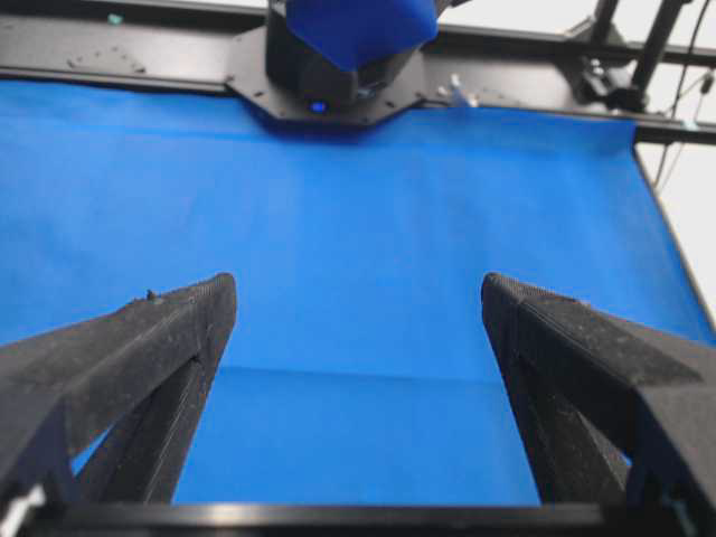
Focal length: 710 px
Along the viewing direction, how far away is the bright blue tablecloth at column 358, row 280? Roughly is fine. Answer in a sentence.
The camera is 56cm from the bright blue tablecloth at column 358, row 280.

